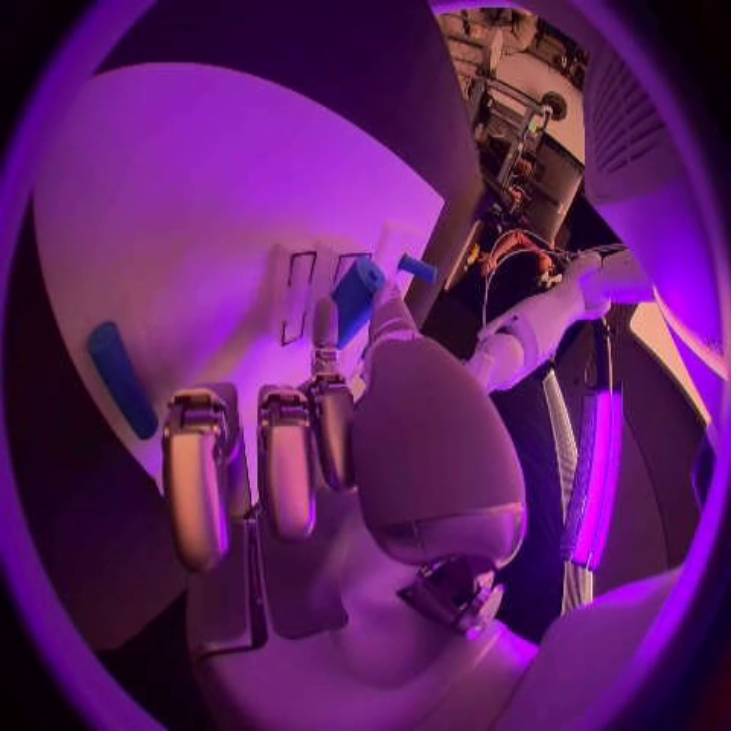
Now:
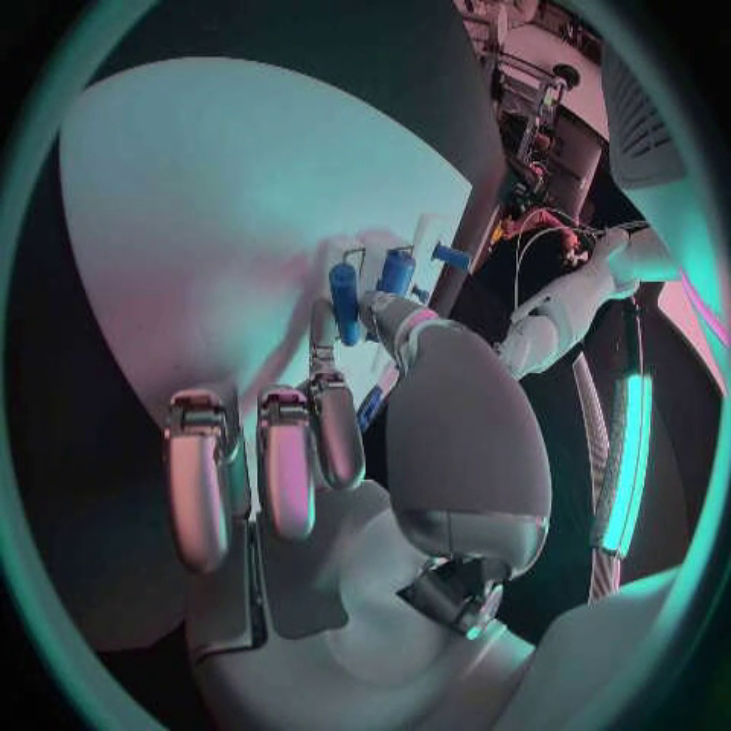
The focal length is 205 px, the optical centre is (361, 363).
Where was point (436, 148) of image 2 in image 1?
[404, 158]
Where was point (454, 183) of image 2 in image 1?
[424, 196]
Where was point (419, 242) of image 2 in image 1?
[382, 251]
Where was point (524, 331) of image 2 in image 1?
[490, 348]
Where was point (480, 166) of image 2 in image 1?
[454, 183]
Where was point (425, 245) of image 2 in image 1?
[389, 255]
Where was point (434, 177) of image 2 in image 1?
[401, 187]
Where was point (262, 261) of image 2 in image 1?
[208, 259]
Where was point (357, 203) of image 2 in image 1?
[311, 206]
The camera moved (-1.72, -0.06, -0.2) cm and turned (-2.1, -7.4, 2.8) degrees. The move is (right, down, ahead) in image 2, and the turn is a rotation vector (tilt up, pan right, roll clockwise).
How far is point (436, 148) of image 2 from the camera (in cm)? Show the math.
Same point in image 1: (404, 158)
Lens distortion: too large to triangulate
Depth by eye ~ 13.4 cm
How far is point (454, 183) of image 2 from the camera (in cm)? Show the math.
Same point in image 1: (424, 196)
Lens distortion: too large to triangulate
Depth by eye ~ 19.5 cm
